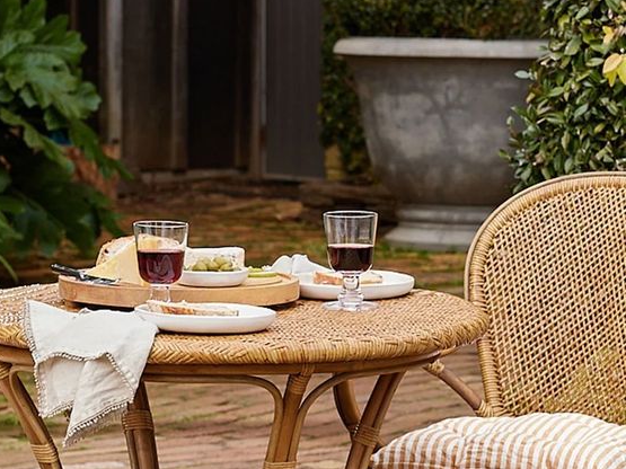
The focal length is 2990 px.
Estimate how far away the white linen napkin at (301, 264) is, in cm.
586.9
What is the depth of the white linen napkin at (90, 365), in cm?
487.1
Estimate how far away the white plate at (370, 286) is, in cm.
569.9
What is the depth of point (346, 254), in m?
5.416
